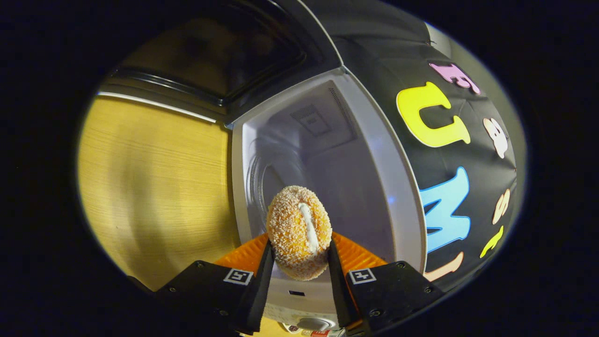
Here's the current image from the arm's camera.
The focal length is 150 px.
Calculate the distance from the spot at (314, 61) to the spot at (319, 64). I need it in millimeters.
9 millimeters

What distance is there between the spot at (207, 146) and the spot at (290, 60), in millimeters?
190 millimeters

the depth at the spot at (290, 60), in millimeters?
141 millimeters

